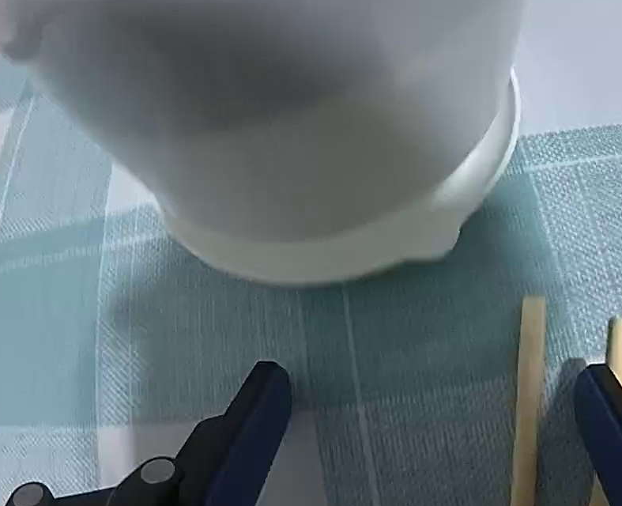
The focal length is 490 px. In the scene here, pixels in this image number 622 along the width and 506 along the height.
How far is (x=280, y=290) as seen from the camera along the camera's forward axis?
0.137 m

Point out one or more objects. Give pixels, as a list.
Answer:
- white utensil holder (273, 28)

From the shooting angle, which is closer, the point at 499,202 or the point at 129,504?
the point at 129,504

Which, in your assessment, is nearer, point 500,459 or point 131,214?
point 500,459

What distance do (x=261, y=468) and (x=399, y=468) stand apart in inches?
1.39

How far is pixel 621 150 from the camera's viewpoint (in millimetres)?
129

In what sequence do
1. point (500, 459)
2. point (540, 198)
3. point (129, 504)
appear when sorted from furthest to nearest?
point (540, 198), point (500, 459), point (129, 504)

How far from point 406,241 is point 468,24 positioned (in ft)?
0.216

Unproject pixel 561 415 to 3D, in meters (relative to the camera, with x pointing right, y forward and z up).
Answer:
(0.061, 0.107, -0.042)

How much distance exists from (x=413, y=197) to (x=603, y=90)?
0.086 m

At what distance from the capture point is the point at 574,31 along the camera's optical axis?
0.151 meters

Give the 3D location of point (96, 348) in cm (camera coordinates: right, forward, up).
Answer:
(-7.1, 14.5, -3.0)

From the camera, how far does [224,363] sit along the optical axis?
0.133 m

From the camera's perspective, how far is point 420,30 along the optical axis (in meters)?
0.068

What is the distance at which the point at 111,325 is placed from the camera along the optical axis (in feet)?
0.480

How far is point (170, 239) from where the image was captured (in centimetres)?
15.2

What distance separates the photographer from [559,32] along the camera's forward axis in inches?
6.01

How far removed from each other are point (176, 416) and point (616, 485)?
113 mm
